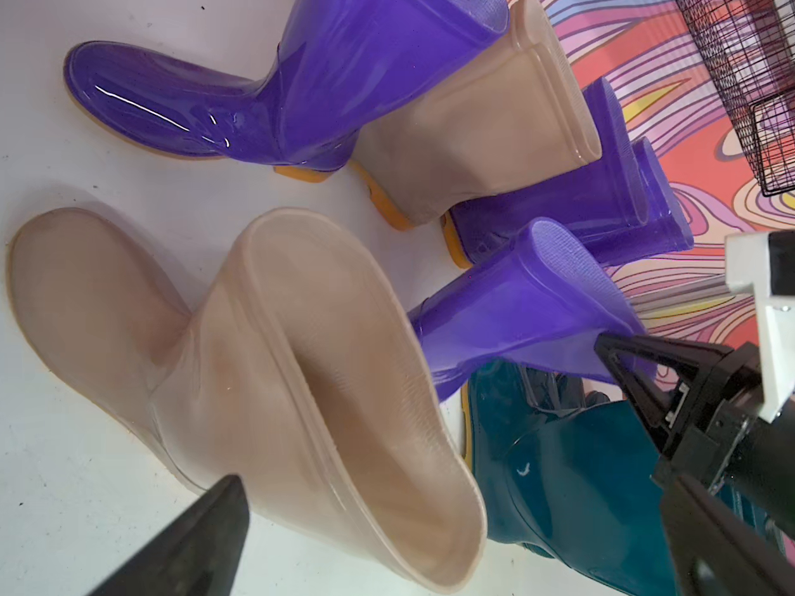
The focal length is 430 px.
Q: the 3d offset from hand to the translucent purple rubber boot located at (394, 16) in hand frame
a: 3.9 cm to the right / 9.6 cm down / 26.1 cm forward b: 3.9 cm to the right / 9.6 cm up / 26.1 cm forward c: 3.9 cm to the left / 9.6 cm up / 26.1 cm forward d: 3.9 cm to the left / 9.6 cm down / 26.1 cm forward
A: c
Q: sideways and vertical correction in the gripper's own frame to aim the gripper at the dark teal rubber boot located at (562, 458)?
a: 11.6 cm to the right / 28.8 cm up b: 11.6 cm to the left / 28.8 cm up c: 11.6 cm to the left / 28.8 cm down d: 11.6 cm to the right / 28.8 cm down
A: d
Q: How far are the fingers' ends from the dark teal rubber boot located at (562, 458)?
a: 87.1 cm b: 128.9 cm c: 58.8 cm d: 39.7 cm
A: d
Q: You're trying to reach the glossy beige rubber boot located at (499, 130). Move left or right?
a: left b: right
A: b
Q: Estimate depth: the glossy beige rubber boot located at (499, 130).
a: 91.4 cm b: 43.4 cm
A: b
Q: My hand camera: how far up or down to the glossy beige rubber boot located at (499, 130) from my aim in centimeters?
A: 0.3 cm up.
